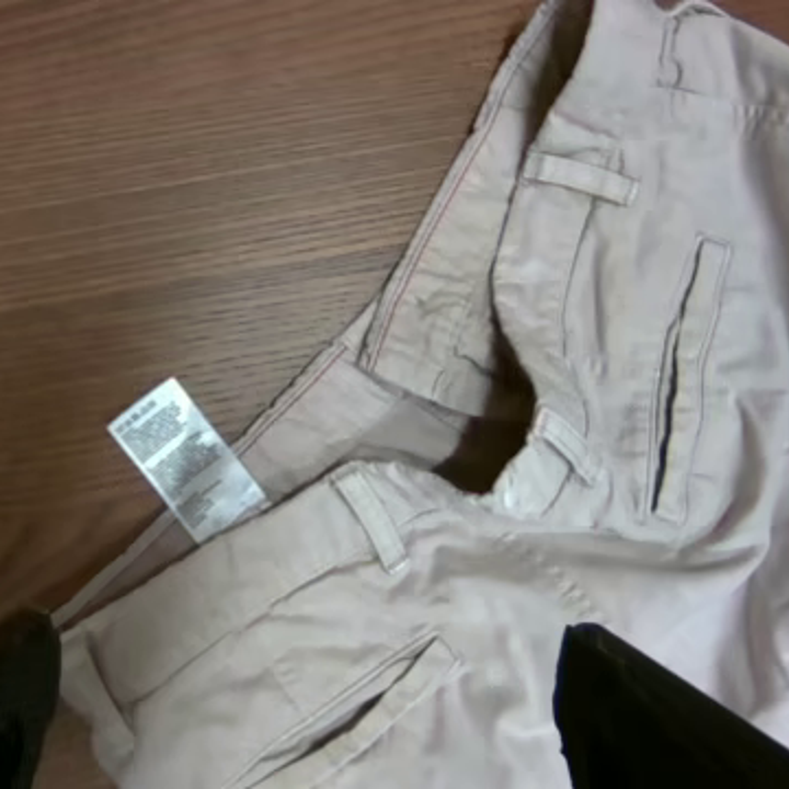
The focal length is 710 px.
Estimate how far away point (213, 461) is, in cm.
32.2
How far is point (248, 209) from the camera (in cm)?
32.5
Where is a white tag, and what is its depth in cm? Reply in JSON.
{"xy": [180, 452], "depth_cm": 32.0}
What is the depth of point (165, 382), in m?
0.319
